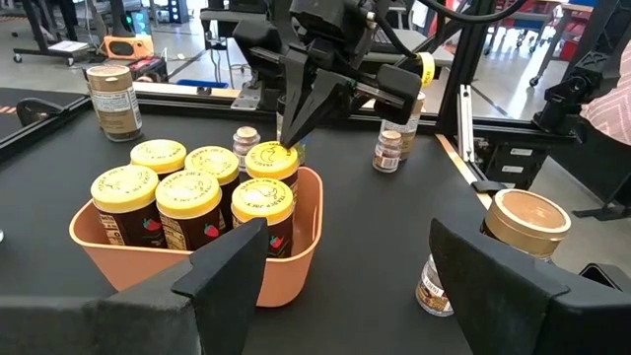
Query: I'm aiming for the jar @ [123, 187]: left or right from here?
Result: Left
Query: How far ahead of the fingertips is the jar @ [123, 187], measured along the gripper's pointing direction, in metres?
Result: About 0.133 metres
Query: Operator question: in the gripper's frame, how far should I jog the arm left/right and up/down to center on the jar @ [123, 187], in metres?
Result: 0.162 metres to the left, 0.034 metres down
